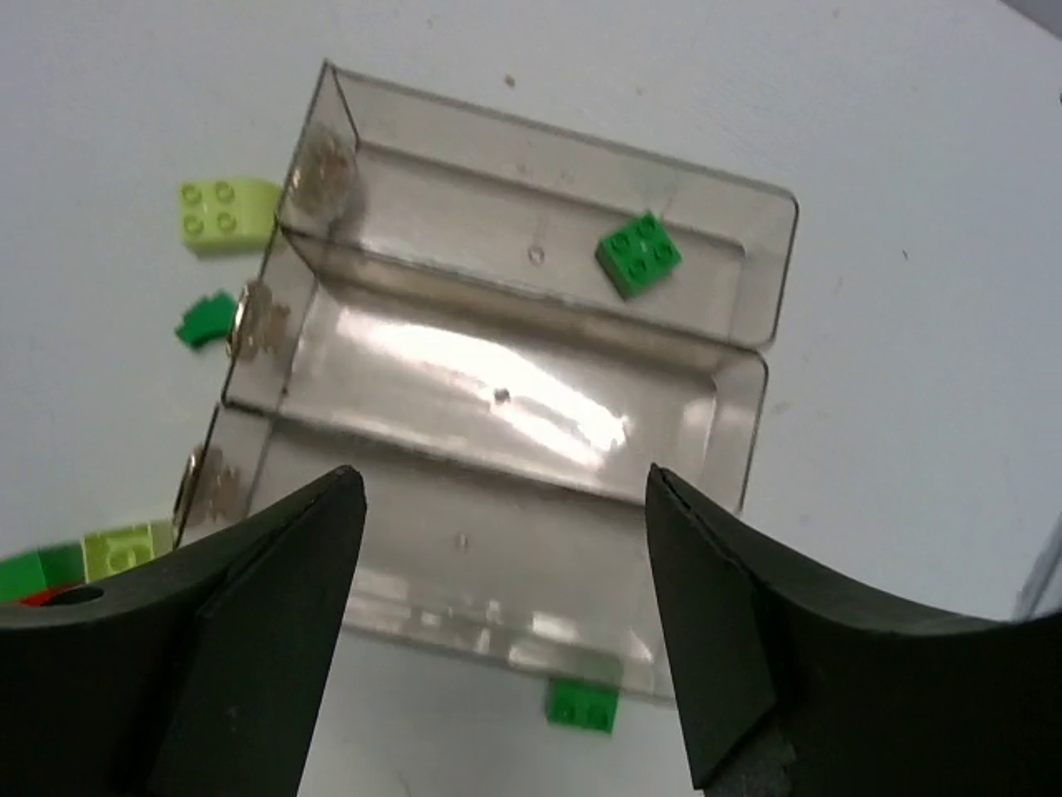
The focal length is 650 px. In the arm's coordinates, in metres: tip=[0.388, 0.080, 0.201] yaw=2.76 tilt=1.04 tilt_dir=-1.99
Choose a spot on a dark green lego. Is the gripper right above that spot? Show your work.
Dark green lego: pixel (636, 256)
Spot straight below the gripper: (493, 495)
Offset right in the image: about 0.071 m
Offset up in the image: about 0.122 m
Image right, in the arm's axes = (cos(yaw), sin(yaw)) = (cos(2.76), sin(2.76)) = (-0.928, 0.372)
Image up, in the arm's axes = (-sin(yaw), cos(yaw)) = (-0.372, -0.928)
Move = offset right * image right + offset up * image up = 0.071 * (-0.928, 0.372) + 0.122 * (-0.372, -0.928) = (-0.111, -0.087) m
Goal = tip + move = (0.388, 0.080) + (-0.111, -0.087) = (0.277, -0.007) m
Length of the move = sqrt((-0.111)^2 + (-0.087)^2) = 0.141 m
Lined up (within 0.02 m)? 0.141 >= 0.02, so no
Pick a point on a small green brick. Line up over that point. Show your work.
Small green brick: pixel (223, 215)
Spot straight below the gripper: (493, 495)
Offset right in the image: about -0.137 m
Offset up in the image: about 0.136 m
Image right, in the arm's axes = (cos(yaw), sin(yaw)) = (cos(2.76), sin(2.76)) = (-0.928, 0.372)
Image up, in the arm's axes = (-sin(yaw), cos(yaw)) = (-0.372, -0.928)
Move = offset right * image right + offset up * image up = -0.137 * (-0.928, 0.372) + 0.136 * (-0.372, -0.928) = (0.077, -0.177) m
Goal = tip + move = (0.388, 0.080) + (0.077, -0.177) = (0.465, -0.097) m
Length of the move = sqrt(0.077^2 + (-0.177)^2) = 0.193 m
Lined up before moving (within 0.02 m)? 0.193 >= 0.02, so no
